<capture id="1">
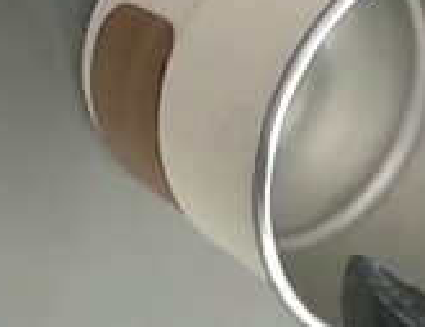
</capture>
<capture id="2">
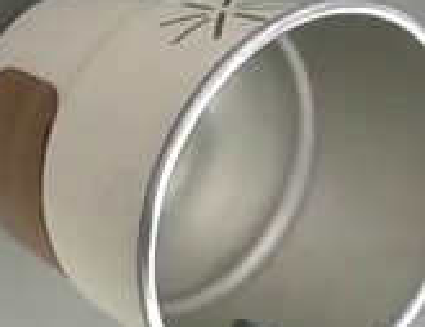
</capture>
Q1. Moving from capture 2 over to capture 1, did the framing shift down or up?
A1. down

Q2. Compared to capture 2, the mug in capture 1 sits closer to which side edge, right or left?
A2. right

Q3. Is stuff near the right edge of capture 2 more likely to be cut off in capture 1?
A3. yes

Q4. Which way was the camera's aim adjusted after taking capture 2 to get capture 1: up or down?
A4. down

